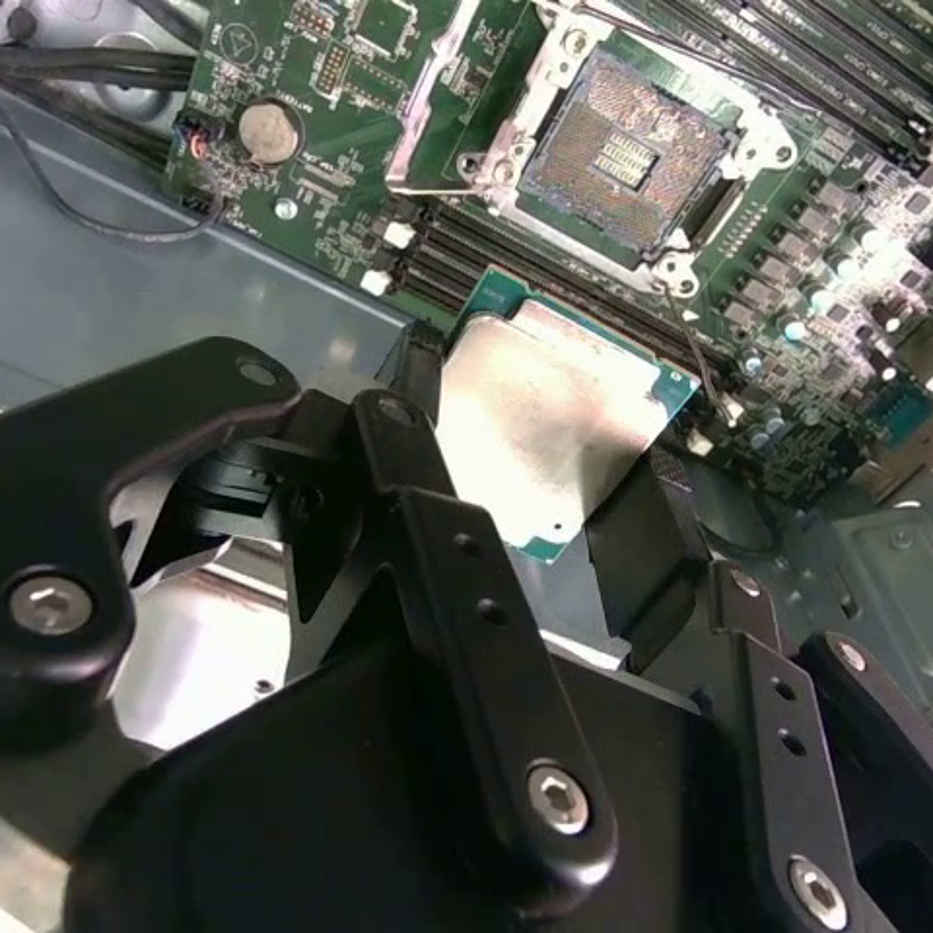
[request] Poking the motherboard seen at (823, 203) so it moves away from the image's vertical centre line: right or left side?
1: right
2: left
[reply] 2
[request] For a person standing where the camera is and facing the same way, which hand, left or right, is farther from the motherboard seen at (823, 203)?
1: right
2: left
[reply] 2
